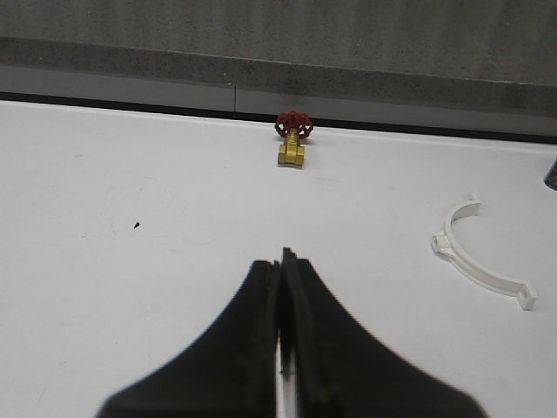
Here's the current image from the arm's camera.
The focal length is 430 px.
Prompt: Given the spot at (401, 360) and the spot at (261, 70), return the one closer to the camera. Answer in JSON.
Response: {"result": "spot at (401, 360)"}

Prompt: Give me the range from the camera to the spot at (516, 291). In millimeters, please. Answer in JSON.
Response: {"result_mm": 419}

Prompt: Any idea how far the spot at (300, 376) is from the spot at (261, 70), in millimeters? Answer in JSON.
Response: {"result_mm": 545}

